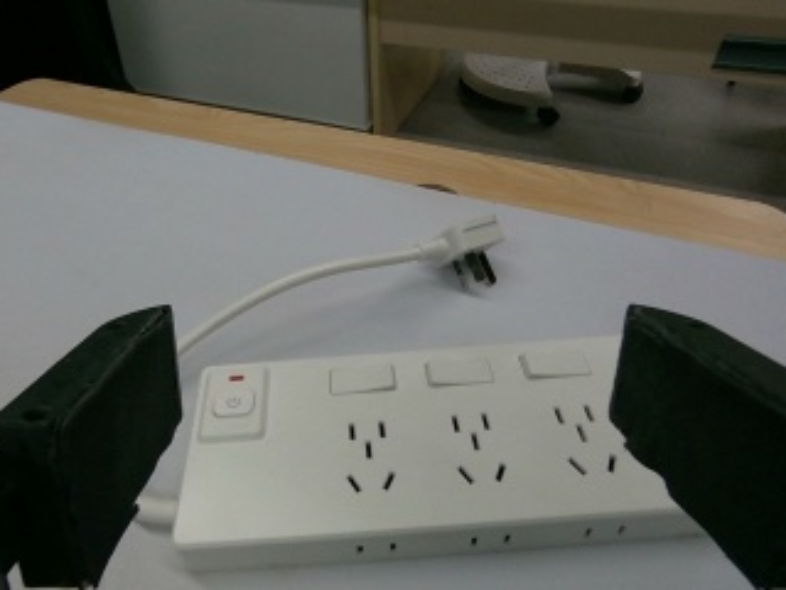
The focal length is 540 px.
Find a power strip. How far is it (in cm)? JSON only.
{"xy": [418, 448], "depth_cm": 21.8}
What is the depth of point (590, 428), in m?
0.22
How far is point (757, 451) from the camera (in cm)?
6.9
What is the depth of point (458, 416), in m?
0.23
